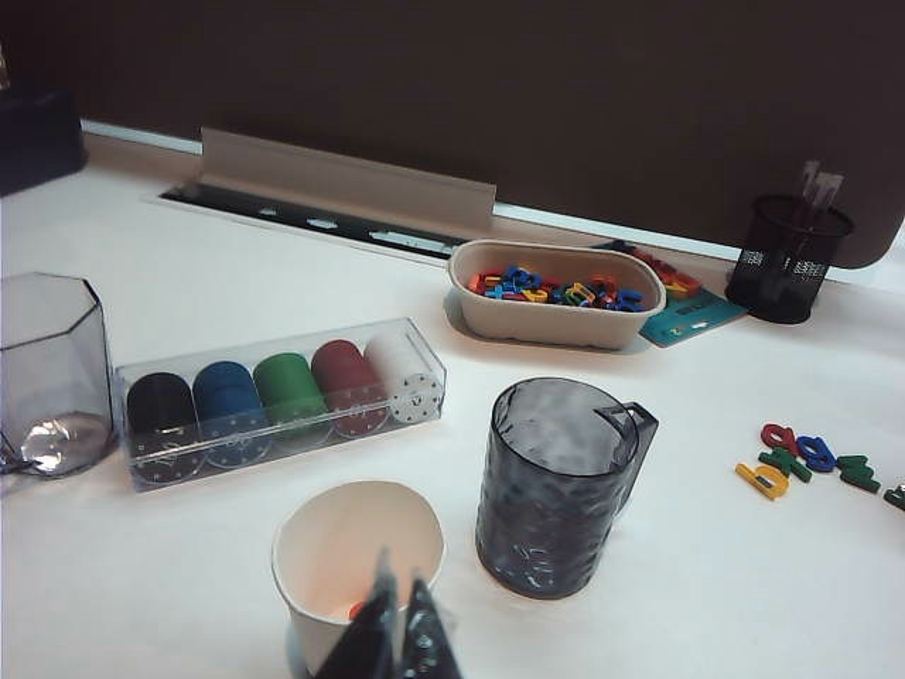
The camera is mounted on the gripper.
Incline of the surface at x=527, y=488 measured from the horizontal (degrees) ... 89
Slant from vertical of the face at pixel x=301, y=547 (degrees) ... 10
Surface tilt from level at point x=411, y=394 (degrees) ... 83
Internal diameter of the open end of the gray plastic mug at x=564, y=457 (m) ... 0.074
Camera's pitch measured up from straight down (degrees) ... 56
